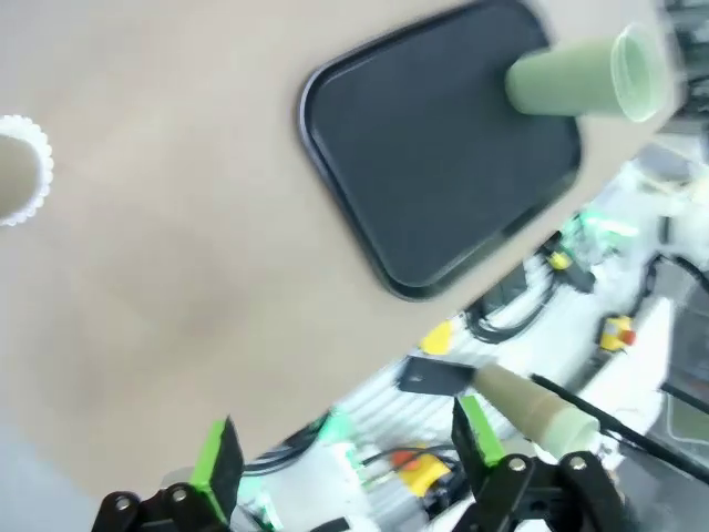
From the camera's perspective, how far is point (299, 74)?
12.70 inches

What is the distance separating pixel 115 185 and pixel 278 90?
161 mm

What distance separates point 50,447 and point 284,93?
429 mm

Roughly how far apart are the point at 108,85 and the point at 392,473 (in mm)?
677

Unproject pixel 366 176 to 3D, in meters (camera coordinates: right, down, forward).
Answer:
(0.016, -0.090, 0.371)

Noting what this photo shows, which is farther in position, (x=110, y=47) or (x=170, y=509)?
(x=110, y=47)

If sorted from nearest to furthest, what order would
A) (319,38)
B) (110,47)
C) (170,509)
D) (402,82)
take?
(170,509), (110,47), (319,38), (402,82)

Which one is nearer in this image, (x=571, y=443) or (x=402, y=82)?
(x=402, y=82)

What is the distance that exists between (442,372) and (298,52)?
1.785 ft

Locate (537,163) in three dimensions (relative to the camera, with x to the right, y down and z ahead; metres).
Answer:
(0.233, -0.135, 0.447)

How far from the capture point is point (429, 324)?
1.480 feet

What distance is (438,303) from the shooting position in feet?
1.47

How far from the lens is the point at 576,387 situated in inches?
35.32

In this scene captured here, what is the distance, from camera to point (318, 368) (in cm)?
41.2

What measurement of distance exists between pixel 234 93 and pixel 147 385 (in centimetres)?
27.9

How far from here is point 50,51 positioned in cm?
23.2

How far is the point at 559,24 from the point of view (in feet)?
1.33

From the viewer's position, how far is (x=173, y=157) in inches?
11.96

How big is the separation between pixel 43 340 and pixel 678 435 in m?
3.05

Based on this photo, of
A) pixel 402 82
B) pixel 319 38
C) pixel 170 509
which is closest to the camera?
pixel 170 509

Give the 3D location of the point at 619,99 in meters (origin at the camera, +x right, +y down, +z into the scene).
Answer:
(0.240, -0.154, 0.275)

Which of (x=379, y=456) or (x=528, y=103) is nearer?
(x=528, y=103)

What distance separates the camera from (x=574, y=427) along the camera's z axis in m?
0.50
